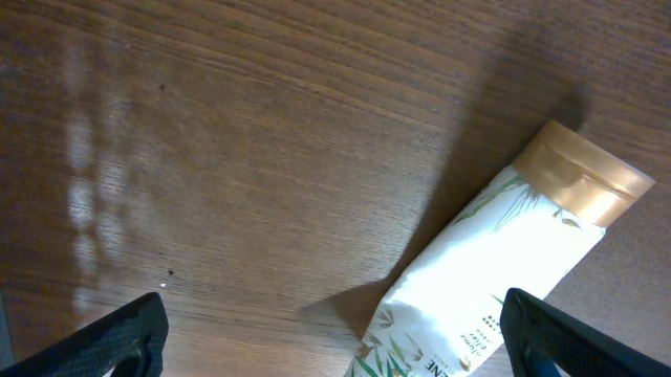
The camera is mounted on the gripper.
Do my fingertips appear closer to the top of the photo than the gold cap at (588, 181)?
No.
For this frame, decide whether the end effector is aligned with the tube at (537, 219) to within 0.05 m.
No
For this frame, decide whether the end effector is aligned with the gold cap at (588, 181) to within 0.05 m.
No
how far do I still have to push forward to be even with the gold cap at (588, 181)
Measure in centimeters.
About 5.2 cm along the axis.
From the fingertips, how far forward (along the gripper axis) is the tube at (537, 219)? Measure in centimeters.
5.5 cm forward.
